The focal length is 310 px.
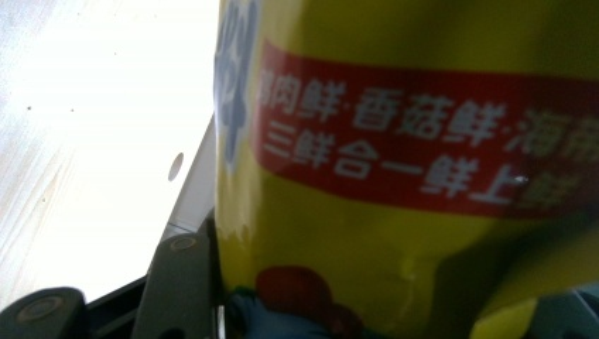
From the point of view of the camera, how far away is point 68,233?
285 millimetres

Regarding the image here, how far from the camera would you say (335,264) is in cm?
5.9

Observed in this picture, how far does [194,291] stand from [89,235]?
33.3 cm

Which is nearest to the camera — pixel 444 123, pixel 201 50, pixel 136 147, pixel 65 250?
pixel 444 123

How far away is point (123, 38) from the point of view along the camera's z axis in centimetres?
25.3

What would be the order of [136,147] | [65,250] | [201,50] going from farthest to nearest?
[201,50] → [136,147] → [65,250]

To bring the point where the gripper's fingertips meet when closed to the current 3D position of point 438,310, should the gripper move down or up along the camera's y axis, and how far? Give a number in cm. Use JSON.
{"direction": "down", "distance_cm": 2.1}

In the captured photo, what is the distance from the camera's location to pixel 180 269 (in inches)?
2.84

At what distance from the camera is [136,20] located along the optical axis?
26.0 centimetres

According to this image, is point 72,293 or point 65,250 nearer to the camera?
point 72,293

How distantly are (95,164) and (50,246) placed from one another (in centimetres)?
7.9

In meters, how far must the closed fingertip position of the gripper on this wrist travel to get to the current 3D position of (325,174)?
0.058

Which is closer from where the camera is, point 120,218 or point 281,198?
point 281,198

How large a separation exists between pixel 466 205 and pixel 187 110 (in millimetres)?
485

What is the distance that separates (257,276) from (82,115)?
0.811ft

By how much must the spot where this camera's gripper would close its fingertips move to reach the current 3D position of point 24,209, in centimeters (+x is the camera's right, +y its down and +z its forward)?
(-20.5, 2.2, 10.5)

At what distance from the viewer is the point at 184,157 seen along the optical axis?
22.60 inches

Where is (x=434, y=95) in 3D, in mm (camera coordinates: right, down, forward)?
(21, -12, 48)

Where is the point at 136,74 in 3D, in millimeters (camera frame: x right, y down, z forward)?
(-156, -91, 293)

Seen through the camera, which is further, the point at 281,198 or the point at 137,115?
the point at 137,115

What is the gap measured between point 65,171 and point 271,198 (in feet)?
0.861

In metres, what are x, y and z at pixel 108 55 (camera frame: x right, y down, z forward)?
(-0.152, -0.090, 0.242)

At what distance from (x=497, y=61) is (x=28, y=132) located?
251mm

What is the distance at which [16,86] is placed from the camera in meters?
0.174

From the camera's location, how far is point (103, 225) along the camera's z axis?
35.2cm

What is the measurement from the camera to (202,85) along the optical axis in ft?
1.670

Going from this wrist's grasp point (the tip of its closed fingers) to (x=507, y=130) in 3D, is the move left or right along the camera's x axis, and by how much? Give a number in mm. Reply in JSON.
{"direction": "right", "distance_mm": 25}
